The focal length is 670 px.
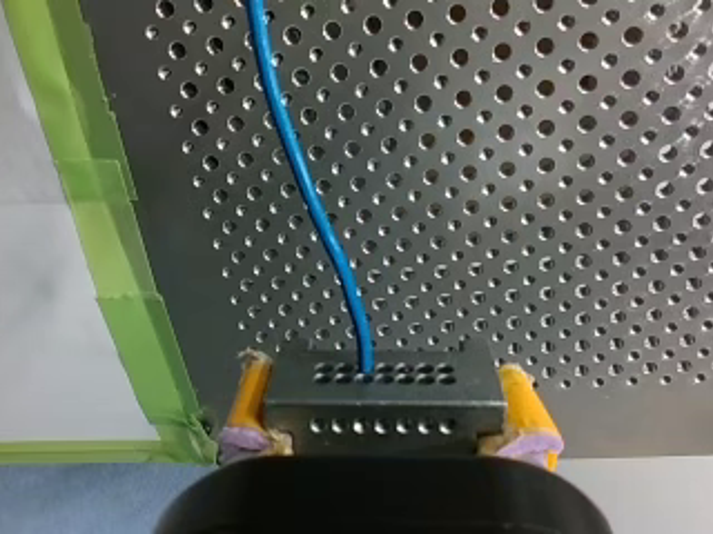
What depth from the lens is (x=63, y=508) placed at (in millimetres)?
620

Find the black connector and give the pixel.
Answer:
[382, 386]

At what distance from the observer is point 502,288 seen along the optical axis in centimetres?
39.2

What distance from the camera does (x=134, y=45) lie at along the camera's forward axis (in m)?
0.347

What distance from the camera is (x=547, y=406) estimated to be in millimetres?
434

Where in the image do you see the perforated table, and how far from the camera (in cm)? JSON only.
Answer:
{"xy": [624, 223], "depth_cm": 36.6}

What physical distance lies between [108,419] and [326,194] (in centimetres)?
25.6

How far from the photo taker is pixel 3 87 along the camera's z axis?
1.217 feet

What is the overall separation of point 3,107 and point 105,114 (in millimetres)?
60

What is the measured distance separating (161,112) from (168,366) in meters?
0.178

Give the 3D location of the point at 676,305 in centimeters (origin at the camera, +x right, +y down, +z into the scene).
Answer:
(18.4, 2.2, 38.2)

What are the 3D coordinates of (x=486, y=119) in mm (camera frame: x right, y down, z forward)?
(67, -76, 345)

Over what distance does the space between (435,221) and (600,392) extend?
16.1 centimetres

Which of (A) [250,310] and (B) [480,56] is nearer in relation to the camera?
(B) [480,56]

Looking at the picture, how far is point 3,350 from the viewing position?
0.474 metres

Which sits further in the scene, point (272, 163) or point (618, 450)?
point (618, 450)

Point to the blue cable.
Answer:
(319, 216)

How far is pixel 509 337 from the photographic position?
40.9 centimetres

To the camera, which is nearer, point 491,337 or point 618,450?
point 491,337

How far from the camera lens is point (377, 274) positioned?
40.4 centimetres
